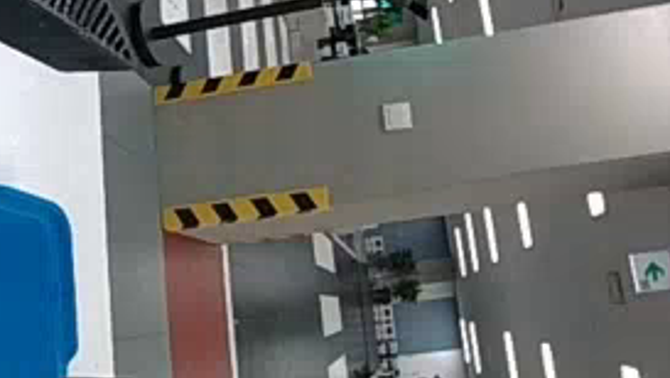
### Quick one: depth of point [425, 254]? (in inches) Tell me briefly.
Seen from the camera, point [425, 254] lies at a depth of 372in.

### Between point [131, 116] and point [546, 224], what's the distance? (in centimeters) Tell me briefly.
From point [131, 116] to point [546, 224] it is 453cm.

